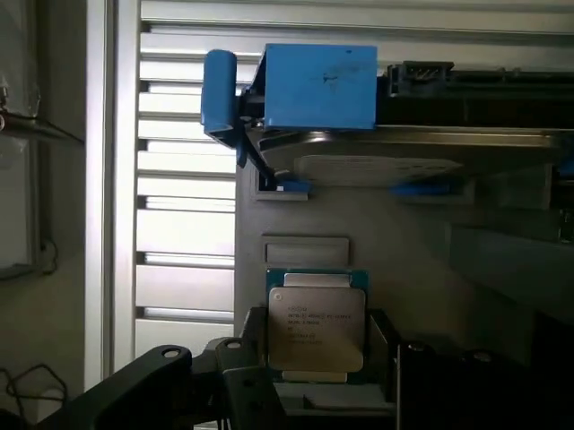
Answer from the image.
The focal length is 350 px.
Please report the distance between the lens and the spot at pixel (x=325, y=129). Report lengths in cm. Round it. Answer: 8 cm
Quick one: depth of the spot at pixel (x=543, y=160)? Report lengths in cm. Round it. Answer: 11 cm
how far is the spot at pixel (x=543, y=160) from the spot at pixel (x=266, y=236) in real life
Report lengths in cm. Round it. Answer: 15 cm
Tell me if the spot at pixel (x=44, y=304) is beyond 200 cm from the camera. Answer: No
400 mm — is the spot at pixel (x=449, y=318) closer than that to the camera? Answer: Yes
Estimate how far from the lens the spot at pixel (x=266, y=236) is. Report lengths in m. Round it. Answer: 0.23 m
